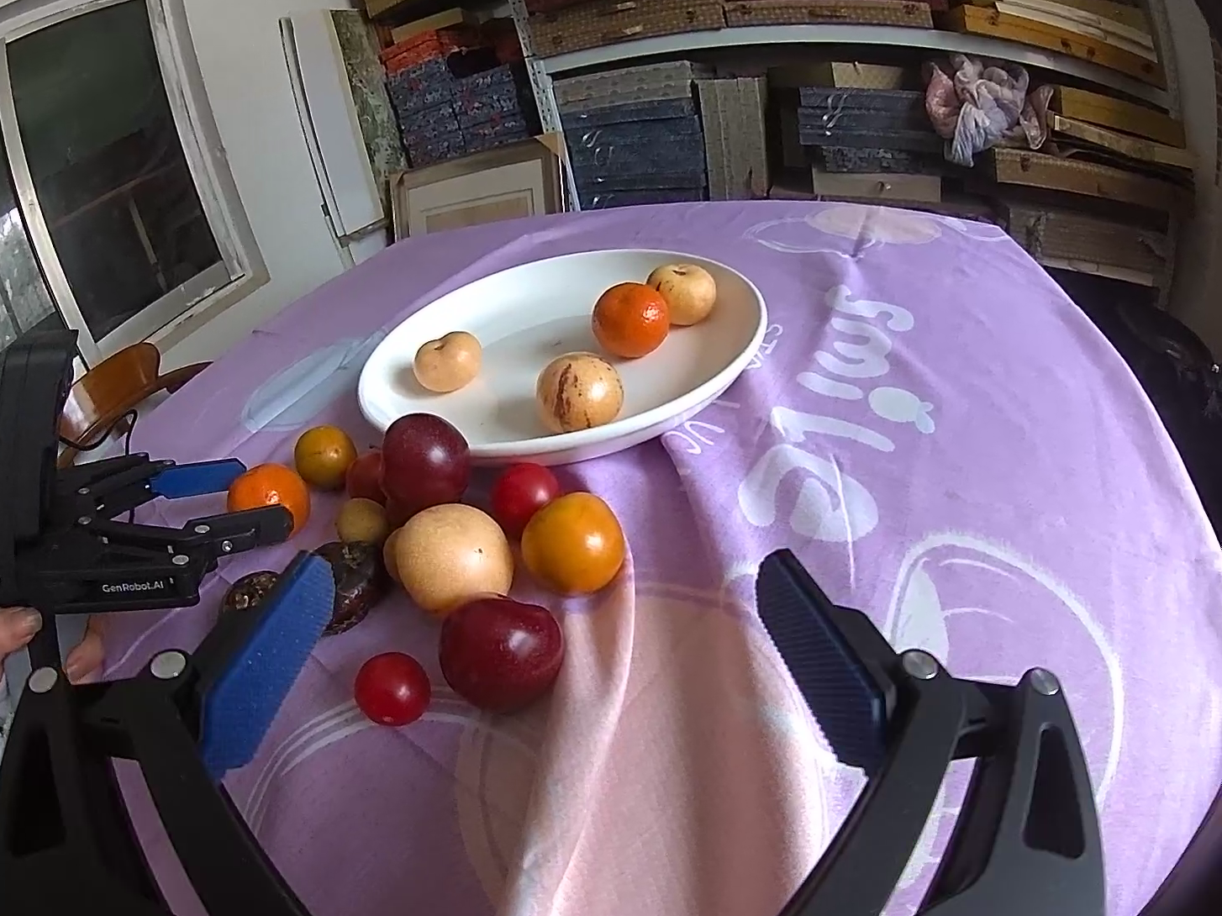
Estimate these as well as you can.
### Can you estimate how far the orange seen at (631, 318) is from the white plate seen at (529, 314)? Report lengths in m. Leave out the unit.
0.129

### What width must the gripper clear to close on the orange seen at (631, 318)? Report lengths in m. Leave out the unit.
0.046

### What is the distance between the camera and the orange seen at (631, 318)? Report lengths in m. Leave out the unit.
0.292

